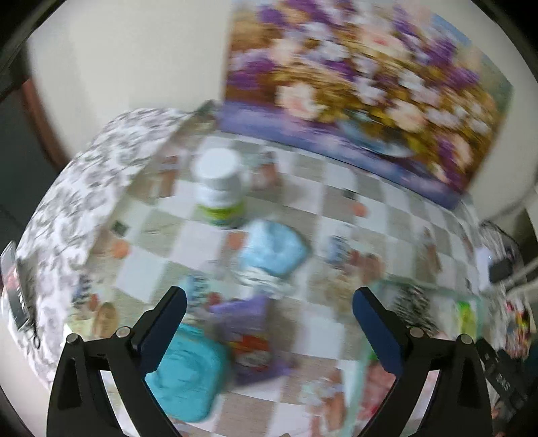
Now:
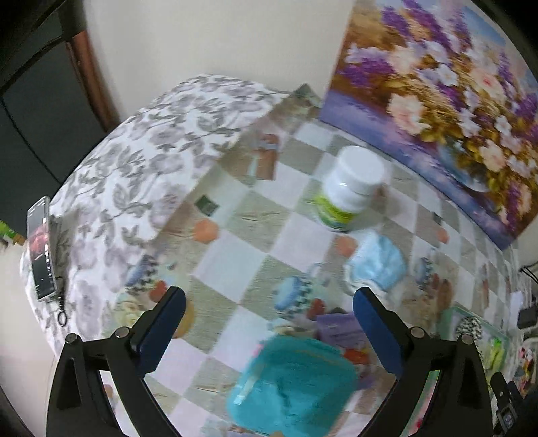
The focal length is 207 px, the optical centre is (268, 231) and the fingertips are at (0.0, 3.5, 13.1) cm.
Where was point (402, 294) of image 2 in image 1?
[309, 276]
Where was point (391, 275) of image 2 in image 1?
[286, 259]
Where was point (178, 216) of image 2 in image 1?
[99, 241]
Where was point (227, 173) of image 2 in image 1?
[134, 198]
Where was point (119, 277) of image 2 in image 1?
[69, 297]
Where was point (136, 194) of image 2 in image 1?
[75, 229]
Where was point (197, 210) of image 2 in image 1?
[113, 234]
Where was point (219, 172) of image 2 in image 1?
[128, 199]
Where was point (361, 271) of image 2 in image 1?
[250, 260]
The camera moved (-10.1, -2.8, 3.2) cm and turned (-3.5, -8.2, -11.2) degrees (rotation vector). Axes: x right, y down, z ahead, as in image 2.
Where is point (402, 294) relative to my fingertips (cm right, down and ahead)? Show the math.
In image 1: (309, 276)
Lens distortion: too large to triangulate
Estimated depth ≈ 22.8 cm
Right of the camera ≈ 18.3 cm
Down from the camera ≈ 8.6 cm
Offset = (right, down, depth) - fingertips = (18.3, 8.6, 22.8) - (0.0, 3.5, 13.1) = (18.3, 5.1, 9.7) cm
Would closing now pinch that exact spot? no
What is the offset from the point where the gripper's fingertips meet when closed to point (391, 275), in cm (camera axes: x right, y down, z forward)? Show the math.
In image 1: (286, 259)
Lens distortion: too large to triangulate
Estimated depth ≈ 21.9 cm
Right of the camera ≈ 15.3 cm
Down from the camera ≈ 5.5 cm
Offset = (right, down, depth) - fingertips = (15.3, 5.5, 21.9) - (0.0, 3.5, 13.1) = (15.3, 2.0, 8.8) cm
Would closing now pinch that exact spot? no
